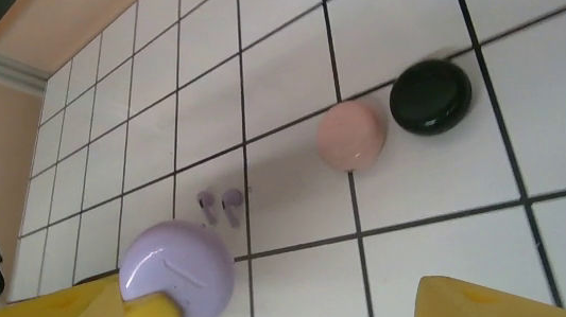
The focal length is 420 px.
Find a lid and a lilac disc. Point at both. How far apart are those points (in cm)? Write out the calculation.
Lid: at (430, 99), depth ~ 25.1 cm
Lilac disc: at (179, 259), depth ~ 17.0 cm
Gap across the image ~ 15.4 cm
Depth gap = 25.1 - 17.0 = 8.1 cm
Distance = sqrt(gap across the image**2 + depth gap**2) = sqrt(15.4**2 + 8.1**2) = 17.4 cm
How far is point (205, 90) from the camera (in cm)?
44.2
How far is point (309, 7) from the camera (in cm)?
37.0
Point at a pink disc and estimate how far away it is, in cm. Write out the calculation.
Location: (352, 134)
Edges: (351, 101), (351, 170)
Size in the image = 170 - 101 = 69 px
Physical size ~ 4.8 cm
Depth = focal length * physical size / size in the image = 420 * 4.8 / 69 = 29.2 cm
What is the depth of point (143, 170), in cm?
48.0
